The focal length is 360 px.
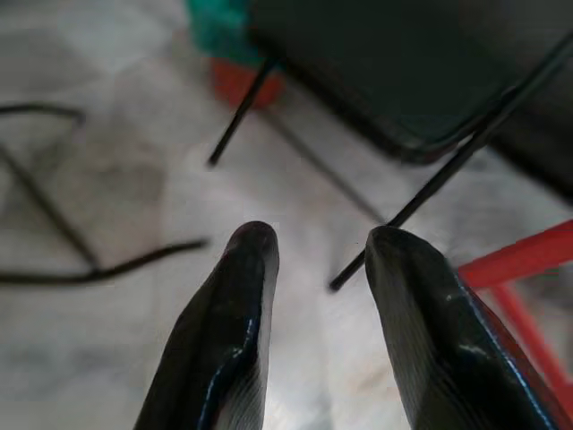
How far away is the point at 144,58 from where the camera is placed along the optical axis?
928 millimetres

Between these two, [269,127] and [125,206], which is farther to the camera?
[269,127]

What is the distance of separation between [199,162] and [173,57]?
32.2 cm

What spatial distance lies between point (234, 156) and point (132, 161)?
0.229 m

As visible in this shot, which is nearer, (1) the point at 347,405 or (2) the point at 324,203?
(1) the point at 347,405

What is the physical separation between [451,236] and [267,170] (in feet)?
1.625

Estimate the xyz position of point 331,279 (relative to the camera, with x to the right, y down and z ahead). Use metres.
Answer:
(0.097, 0.146, 0.780)

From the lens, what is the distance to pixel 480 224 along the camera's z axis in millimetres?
957

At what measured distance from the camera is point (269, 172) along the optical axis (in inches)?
34.09

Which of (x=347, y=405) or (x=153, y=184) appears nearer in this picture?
(x=347, y=405)

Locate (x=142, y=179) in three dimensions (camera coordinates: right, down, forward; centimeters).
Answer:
(-32.4, -7.1, 81.5)

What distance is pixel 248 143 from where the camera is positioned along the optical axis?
88.8 centimetres

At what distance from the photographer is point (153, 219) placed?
0.792 metres

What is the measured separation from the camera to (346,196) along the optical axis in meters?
0.881

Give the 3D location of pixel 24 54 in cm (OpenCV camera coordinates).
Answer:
(-62.9, -37.7, 86.9)

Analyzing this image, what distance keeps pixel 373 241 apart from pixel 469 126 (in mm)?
487

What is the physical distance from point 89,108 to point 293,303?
64.9 centimetres

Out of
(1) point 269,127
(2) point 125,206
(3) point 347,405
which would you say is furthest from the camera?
(1) point 269,127

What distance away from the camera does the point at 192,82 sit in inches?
36.47

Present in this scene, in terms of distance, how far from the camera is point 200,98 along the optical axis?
91.1 cm

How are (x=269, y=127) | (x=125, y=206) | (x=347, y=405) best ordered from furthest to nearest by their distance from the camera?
(x=269, y=127) → (x=125, y=206) → (x=347, y=405)

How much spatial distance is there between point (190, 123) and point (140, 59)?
0.753 ft

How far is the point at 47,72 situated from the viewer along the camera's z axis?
2.827 ft
